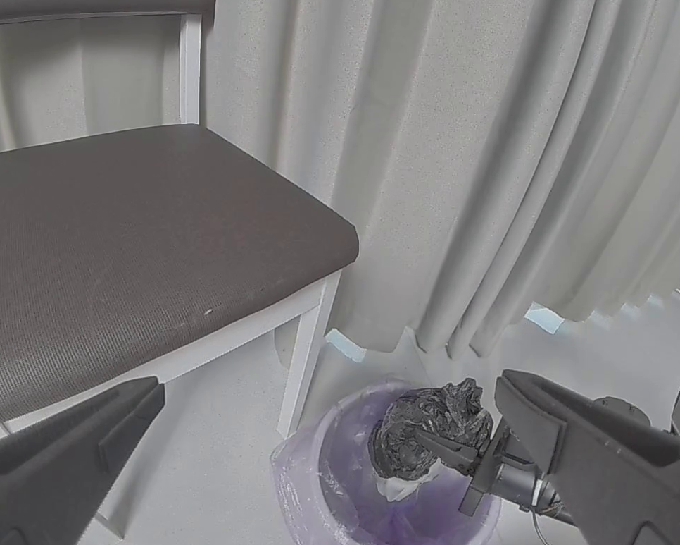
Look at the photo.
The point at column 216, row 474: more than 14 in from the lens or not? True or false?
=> true
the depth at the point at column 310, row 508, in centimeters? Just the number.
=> 35.8
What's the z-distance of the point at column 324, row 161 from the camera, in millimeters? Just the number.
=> 446
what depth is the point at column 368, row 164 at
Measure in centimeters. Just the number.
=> 52.7
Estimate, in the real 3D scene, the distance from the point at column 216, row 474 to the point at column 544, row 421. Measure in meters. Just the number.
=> 0.608
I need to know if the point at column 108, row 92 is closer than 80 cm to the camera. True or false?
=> true
